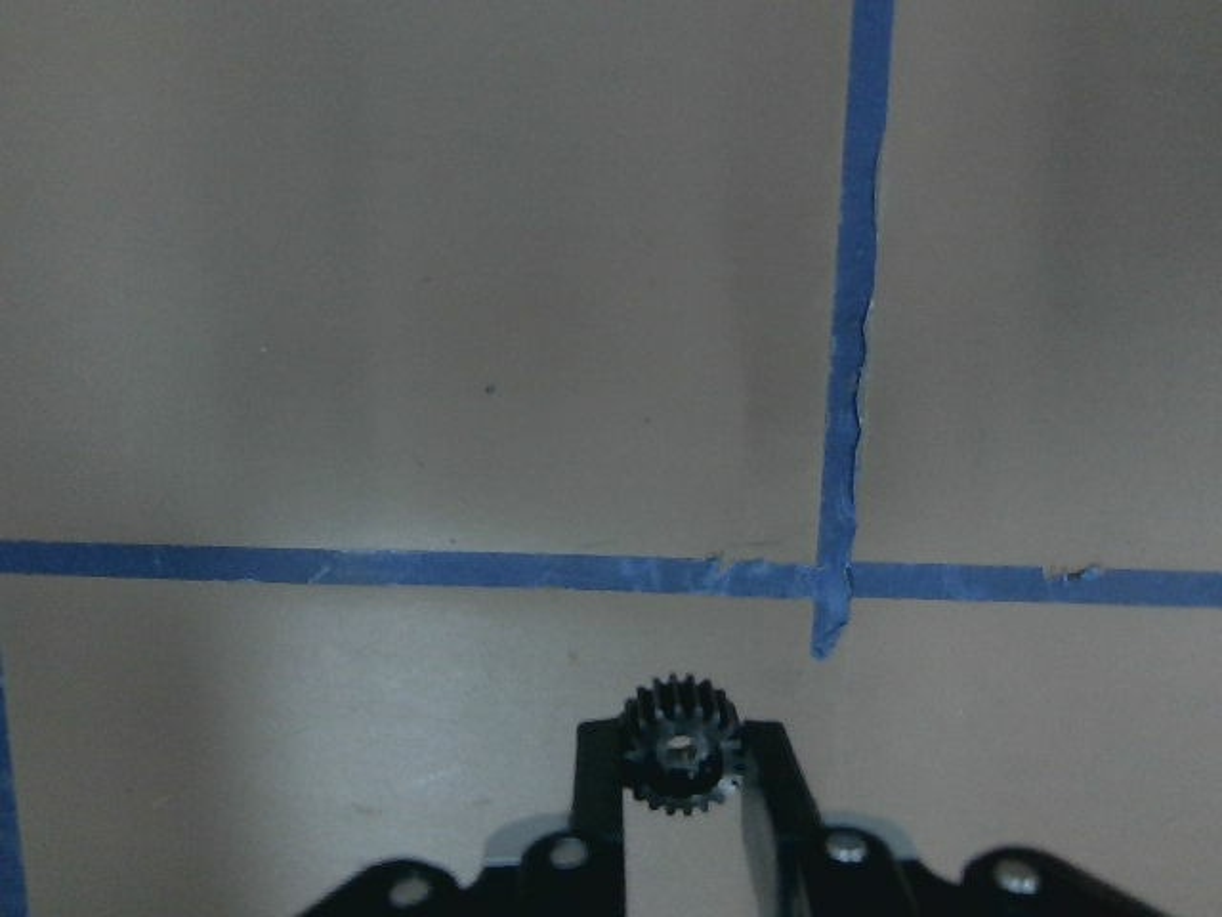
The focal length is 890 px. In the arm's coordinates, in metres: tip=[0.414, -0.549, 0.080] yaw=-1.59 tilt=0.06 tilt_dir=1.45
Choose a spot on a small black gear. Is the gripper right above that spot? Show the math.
Small black gear: pixel (680, 725)
Where the gripper would land: (680, 778)
Error right in the image ≈ 0.001 m
Error up in the image ≈ 0.013 m
Image right, in the arm's axes = (cos(yaw), sin(yaw)) = (cos(-1.59), sin(-1.59)) = (-0.019, -1.000)
Image up, in the arm's axes = (-sin(yaw), cos(yaw)) = (1.000, -0.019)
Move = error right · image right + error up · image up = 0.001 · (-0.019, -1.000) + 0.013 · (1.000, -0.019) = (0.013, -0.001) m
Target = tip + move = (0.414, -0.549) + (0.013, -0.001) = (0.427, -0.550) m
Distance to move = √(0.013² + (-0.001)²) = 0.013 m
Lined up (within 0.02 m)? 0.013 < 0.02, so yes
